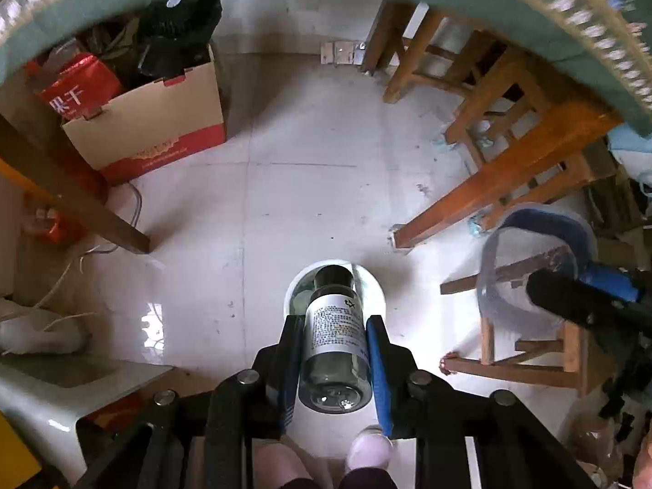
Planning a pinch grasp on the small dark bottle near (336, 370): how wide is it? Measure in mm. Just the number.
24

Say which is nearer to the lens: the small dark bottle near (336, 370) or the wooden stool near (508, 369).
small dark bottle

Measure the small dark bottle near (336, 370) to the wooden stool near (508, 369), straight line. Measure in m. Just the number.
0.520

